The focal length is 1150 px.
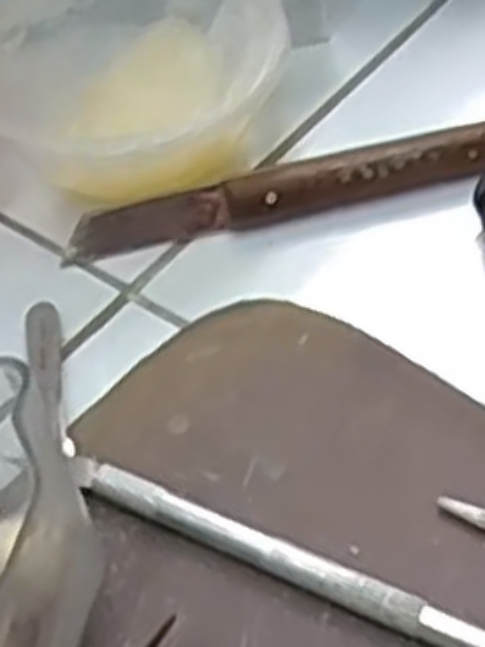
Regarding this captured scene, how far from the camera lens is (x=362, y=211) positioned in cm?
35.5

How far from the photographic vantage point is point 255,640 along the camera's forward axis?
0.269m

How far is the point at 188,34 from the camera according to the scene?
1.272ft

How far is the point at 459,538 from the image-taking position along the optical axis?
0.281 m

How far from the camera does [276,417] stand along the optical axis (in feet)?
1.012

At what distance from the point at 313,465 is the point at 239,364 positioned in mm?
39

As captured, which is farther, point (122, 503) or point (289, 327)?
point (289, 327)

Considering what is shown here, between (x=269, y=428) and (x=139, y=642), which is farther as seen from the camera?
(x=269, y=428)

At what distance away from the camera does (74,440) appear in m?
0.309

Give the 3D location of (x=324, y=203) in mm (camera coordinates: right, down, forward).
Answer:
(25, -37, 353)

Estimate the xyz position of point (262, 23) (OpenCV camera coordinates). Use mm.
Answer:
(6, -96, 361)

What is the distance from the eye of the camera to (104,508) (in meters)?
0.296

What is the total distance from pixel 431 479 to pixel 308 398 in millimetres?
40

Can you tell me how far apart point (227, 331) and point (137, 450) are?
0.045 m

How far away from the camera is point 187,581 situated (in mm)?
282

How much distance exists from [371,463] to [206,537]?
0.150ft

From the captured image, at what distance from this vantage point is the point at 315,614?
0.892 feet

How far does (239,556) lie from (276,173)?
0.125 metres

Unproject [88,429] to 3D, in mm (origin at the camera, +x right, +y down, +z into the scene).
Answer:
(-41, 28, 311)

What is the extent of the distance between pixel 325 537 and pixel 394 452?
30 mm
